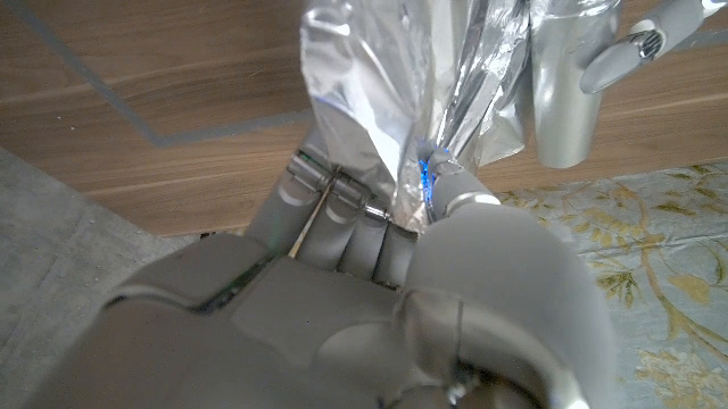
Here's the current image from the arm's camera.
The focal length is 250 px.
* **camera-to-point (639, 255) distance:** 40.2 cm
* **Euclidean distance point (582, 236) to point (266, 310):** 55.0 cm
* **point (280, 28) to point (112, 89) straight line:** 23.9 cm
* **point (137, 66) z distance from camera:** 30.5 cm
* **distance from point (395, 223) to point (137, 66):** 38.4 cm
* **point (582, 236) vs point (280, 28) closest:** point (280, 28)
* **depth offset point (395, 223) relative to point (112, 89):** -20.4 cm
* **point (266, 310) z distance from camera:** 6.1 cm
